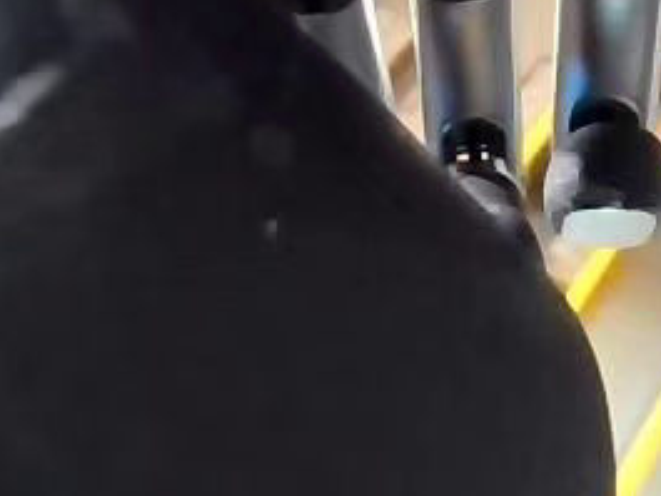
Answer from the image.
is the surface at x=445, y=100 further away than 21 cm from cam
no
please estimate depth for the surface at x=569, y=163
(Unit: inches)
5 in
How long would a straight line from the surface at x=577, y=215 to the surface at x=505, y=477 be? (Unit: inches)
3 in
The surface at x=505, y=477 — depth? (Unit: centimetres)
6 cm
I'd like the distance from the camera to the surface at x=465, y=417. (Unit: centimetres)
6 cm
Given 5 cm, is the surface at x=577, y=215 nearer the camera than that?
no
